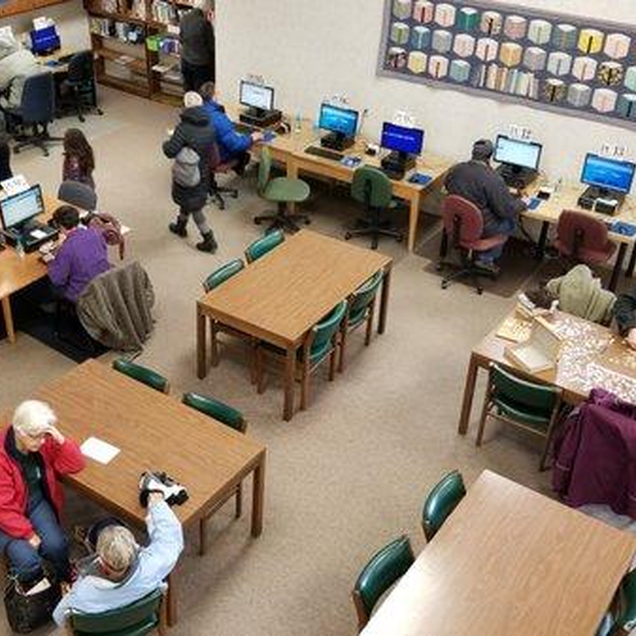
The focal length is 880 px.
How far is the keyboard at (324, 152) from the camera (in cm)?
867.2
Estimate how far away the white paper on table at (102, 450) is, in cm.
468.8
